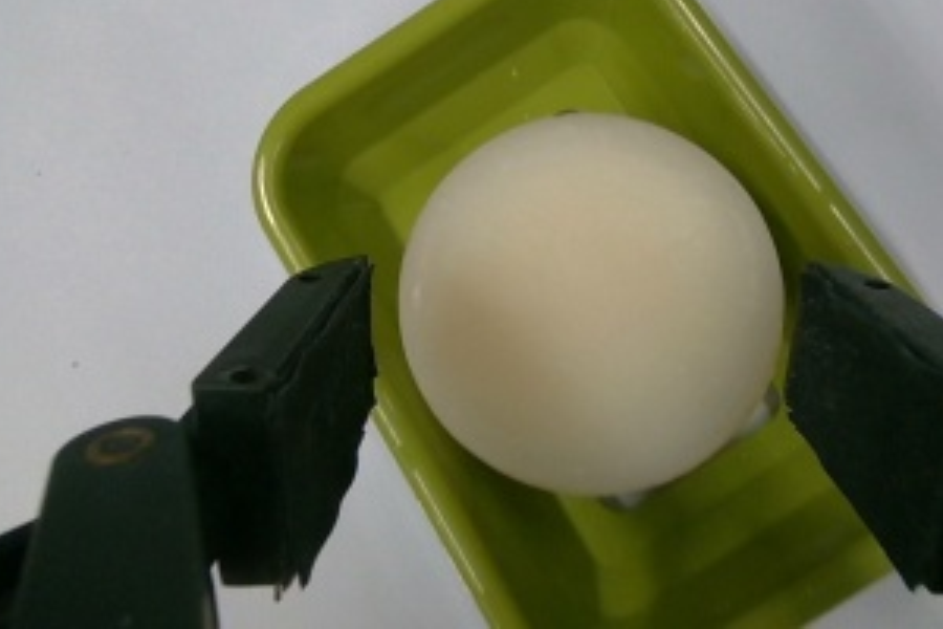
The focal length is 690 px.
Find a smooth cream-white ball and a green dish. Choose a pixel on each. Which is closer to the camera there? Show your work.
Smooth cream-white ball: pixel (592, 287), depth ≈ 10.7 cm
Green dish: pixel (573, 29), depth ≈ 14.7 cm
Compare the depths: 10.7 < 14.7
Closer to the camera: smooth cream-white ball
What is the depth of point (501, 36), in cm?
14.1
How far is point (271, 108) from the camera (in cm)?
17.3
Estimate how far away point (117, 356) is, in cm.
16.9
